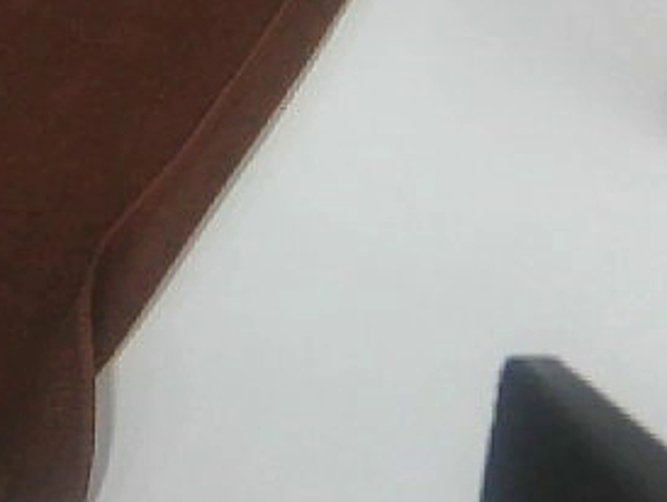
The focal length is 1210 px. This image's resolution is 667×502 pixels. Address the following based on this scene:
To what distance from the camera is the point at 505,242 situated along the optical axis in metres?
0.428

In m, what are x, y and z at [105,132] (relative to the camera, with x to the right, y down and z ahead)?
(-0.081, -0.042, 0.428)

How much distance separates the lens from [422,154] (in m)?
0.445

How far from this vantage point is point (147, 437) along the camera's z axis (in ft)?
1.230

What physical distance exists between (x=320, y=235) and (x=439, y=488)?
94 millimetres

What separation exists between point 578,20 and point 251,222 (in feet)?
0.538

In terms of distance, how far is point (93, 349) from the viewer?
1.262ft

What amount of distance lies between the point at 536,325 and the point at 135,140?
0.150 metres

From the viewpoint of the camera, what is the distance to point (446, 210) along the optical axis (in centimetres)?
43.3

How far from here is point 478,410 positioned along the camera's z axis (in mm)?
393

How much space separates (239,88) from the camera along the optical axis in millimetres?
444

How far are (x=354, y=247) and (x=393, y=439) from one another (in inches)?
2.72

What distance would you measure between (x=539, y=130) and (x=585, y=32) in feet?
0.181

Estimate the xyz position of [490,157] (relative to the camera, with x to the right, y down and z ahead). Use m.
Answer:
(0.056, -0.034, 0.447)

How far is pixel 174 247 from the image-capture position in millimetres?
409

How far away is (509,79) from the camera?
468 millimetres

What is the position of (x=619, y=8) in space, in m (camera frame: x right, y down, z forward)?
(0.113, -0.097, 0.495)

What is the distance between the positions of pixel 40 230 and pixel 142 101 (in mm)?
65
